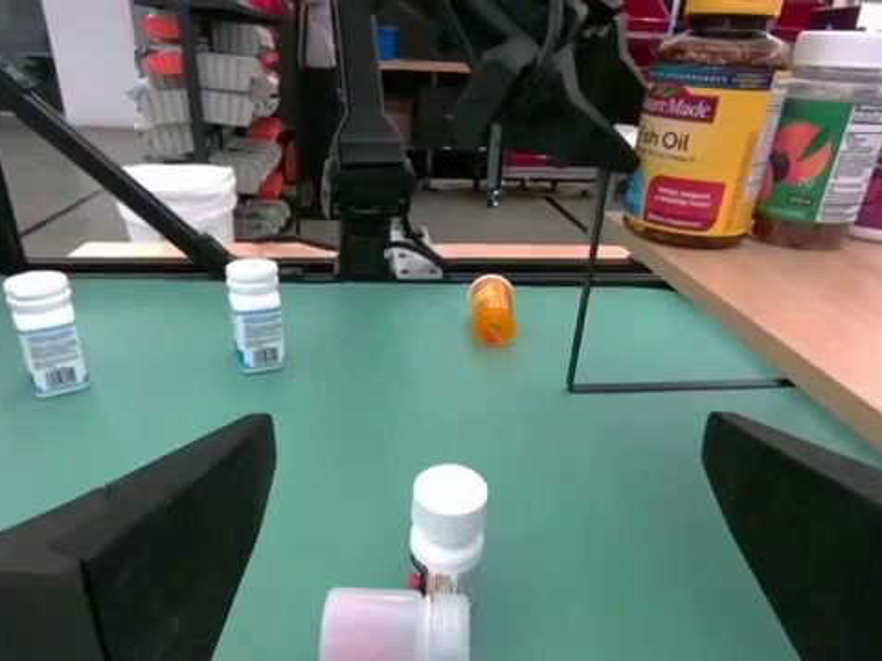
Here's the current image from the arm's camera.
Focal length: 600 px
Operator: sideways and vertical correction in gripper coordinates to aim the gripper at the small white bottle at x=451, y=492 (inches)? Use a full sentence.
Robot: To line the gripper up with the small white bottle at x=451, y=492 in its own frame, it should move 0.1 in left and 4.1 in down.
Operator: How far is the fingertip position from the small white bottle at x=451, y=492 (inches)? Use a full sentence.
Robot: The small white bottle at x=451, y=492 lies roughly 6.6 in from the fingertips.
